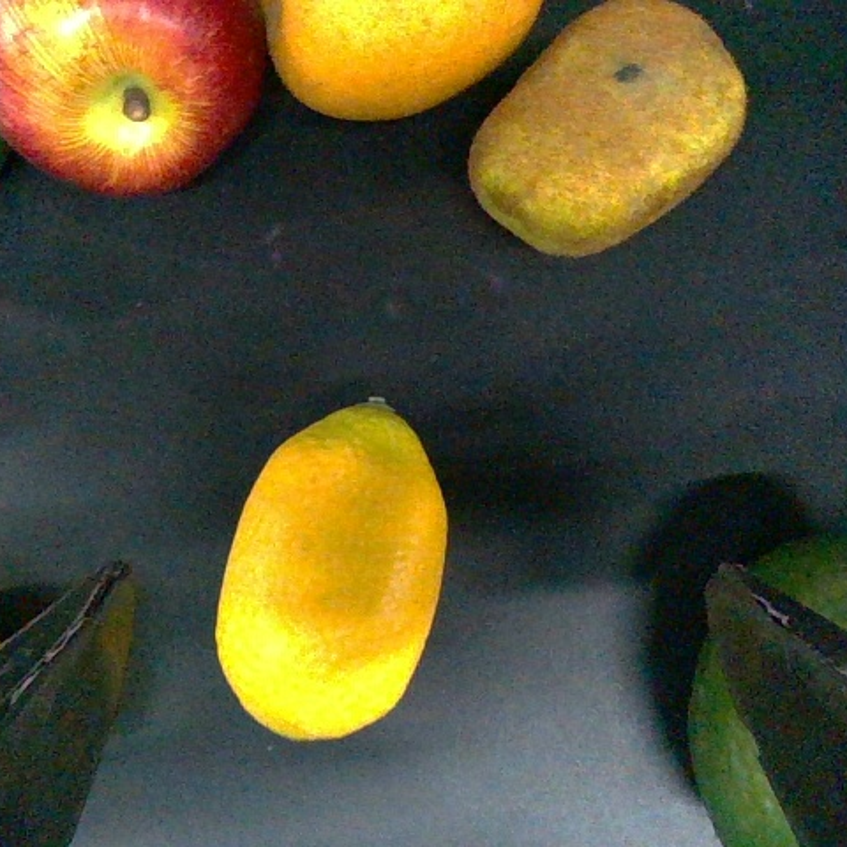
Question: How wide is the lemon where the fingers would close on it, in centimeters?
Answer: 5.1 cm

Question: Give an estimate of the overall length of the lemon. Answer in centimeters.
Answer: 8.5 cm

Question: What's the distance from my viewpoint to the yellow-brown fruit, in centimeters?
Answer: 17.4 cm

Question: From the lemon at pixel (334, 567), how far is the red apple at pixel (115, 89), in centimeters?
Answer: 13.3 cm

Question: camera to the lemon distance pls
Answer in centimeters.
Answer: 15.6 cm

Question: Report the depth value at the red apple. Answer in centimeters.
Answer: 17.8 cm

